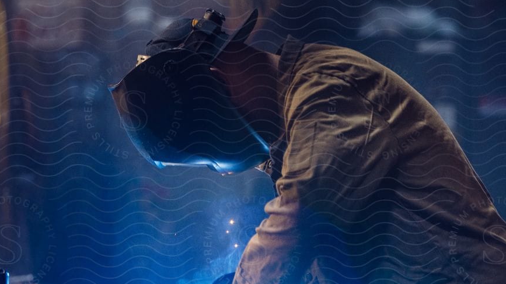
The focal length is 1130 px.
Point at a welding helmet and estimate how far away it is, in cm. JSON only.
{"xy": [188, 99], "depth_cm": 219.4}
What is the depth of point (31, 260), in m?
2.580
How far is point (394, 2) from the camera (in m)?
2.603
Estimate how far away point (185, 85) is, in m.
2.194
